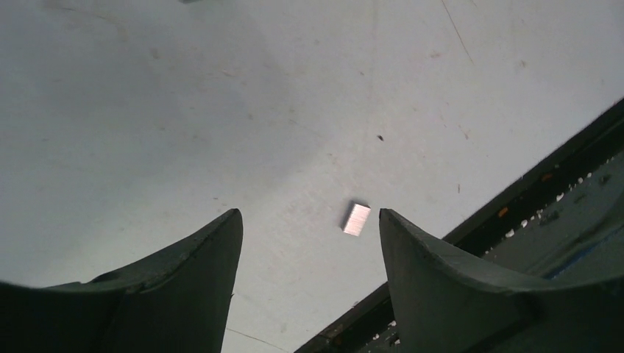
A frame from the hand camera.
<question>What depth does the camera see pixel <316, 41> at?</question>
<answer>18.8 centimeters</answer>
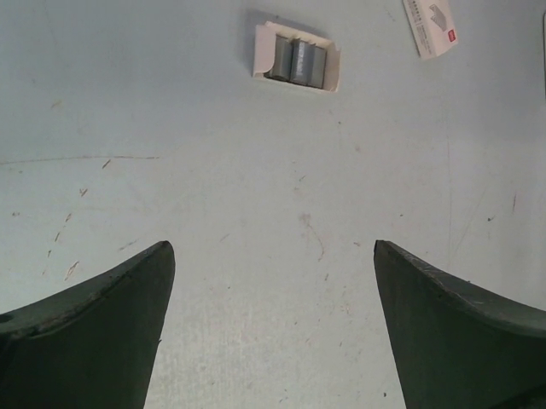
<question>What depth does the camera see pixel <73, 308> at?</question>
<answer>8.3 centimeters</answer>
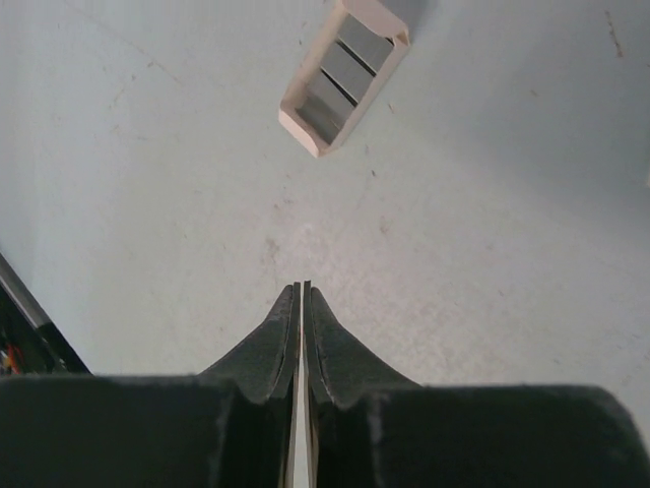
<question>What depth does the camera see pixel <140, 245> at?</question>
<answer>31.7 centimeters</answer>
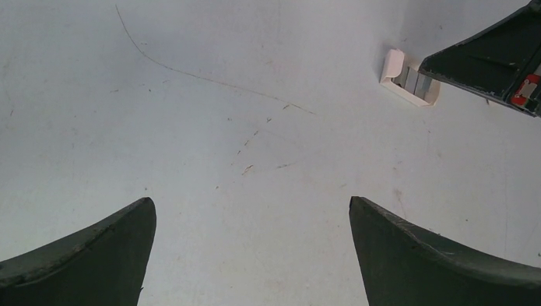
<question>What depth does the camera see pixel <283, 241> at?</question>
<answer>25.9 centimeters</answer>
